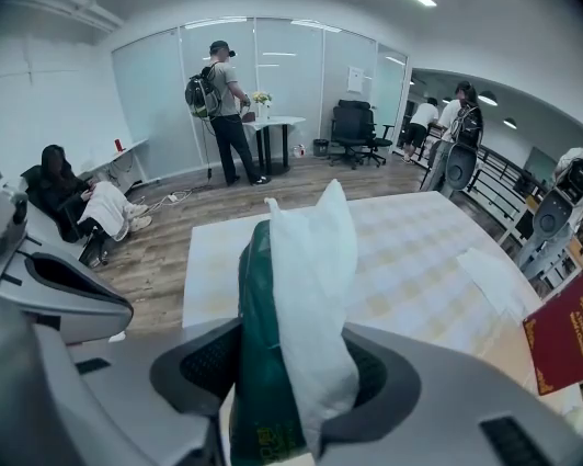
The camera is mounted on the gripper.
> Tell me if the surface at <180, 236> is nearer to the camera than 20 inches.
no
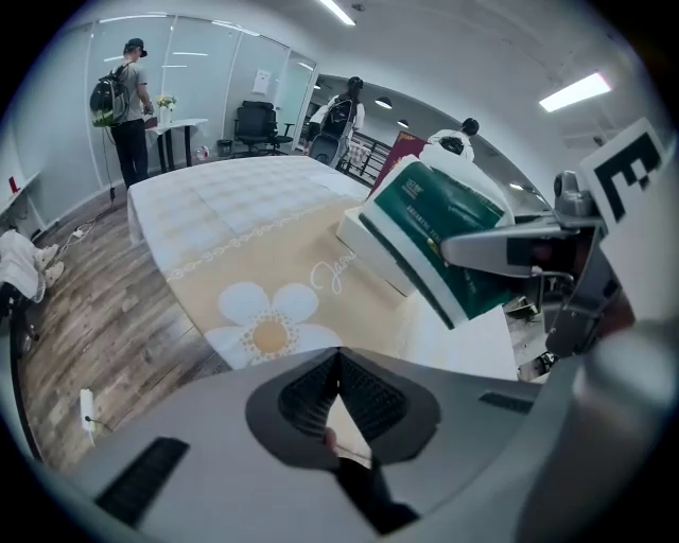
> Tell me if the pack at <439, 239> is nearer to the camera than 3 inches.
no
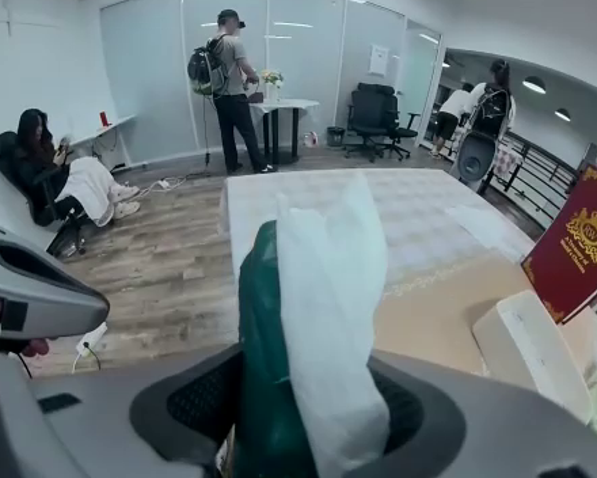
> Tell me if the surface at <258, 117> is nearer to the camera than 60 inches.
no
